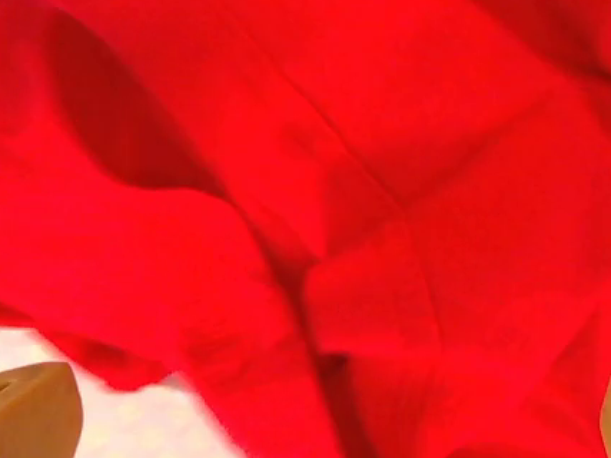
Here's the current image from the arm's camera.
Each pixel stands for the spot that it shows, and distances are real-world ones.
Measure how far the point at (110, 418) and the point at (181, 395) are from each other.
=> 39 mm
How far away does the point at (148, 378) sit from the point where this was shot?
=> 192 mm
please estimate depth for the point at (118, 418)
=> 256 mm
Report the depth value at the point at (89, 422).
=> 261 mm
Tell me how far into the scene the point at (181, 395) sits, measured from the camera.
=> 243 mm
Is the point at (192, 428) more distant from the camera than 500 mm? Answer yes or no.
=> no
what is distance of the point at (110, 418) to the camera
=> 257 mm
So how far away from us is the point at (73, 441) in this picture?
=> 100 mm
